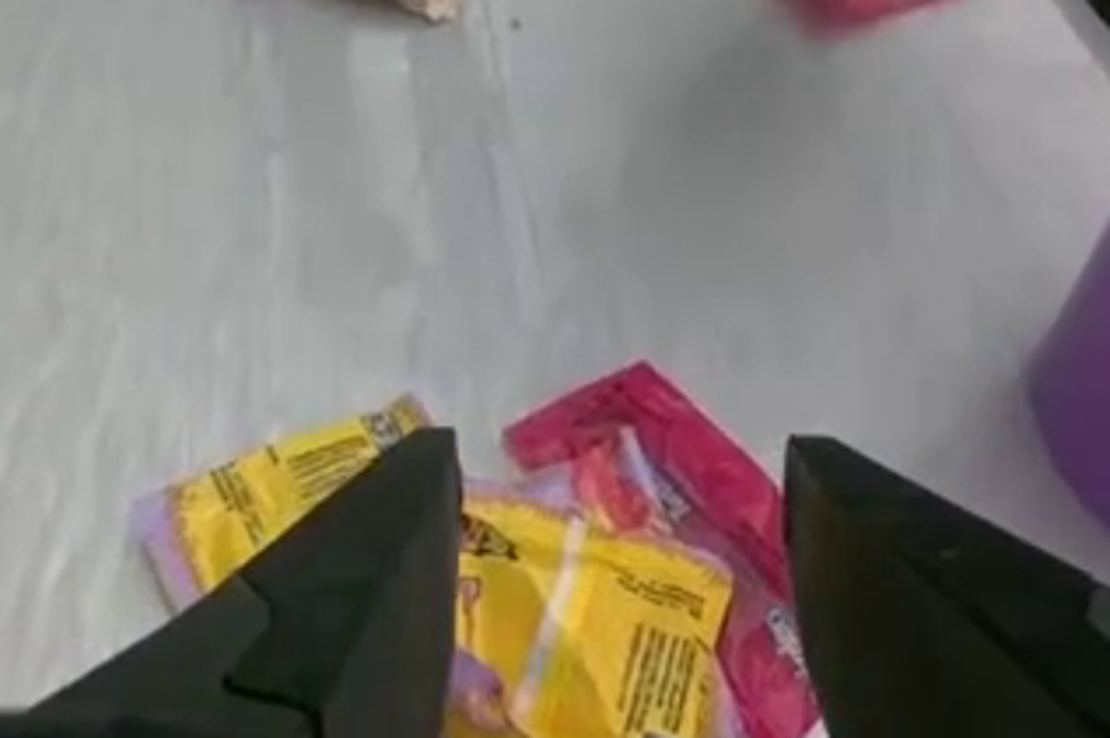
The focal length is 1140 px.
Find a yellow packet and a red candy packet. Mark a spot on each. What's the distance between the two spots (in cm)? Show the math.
Yellow packet: at (229, 508), depth ≈ 28.7 cm
Red candy packet: at (712, 491), depth ≈ 31.2 cm
Gap in the image plane ≈ 12.6 cm
Depth gap = 31.2 - 28.7 = 2.5 cm
Straight-line distance = √(gap in the image plane² + depth gap²) = √(12.6² + 2.5²) = 12.8 cm
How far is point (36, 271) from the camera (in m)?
0.340
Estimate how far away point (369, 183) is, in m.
0.380
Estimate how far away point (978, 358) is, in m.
0.362
